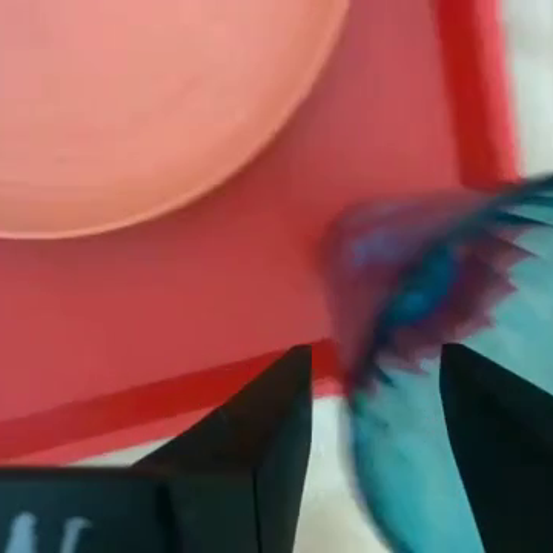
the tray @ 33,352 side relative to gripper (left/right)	Left
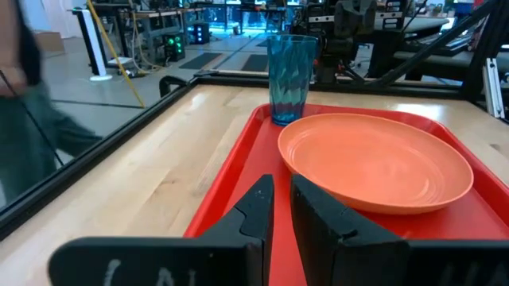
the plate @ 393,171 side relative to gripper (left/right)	Right
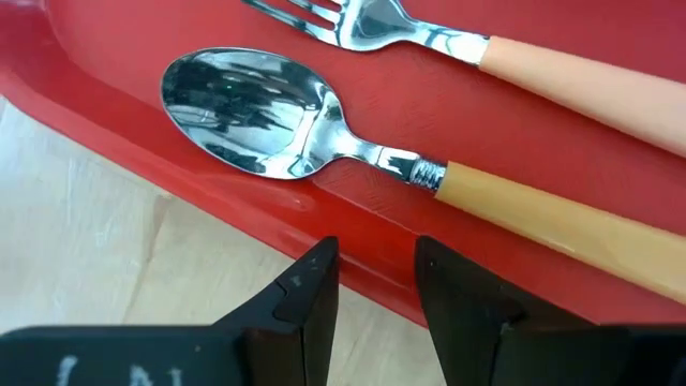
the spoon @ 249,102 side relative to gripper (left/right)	Left
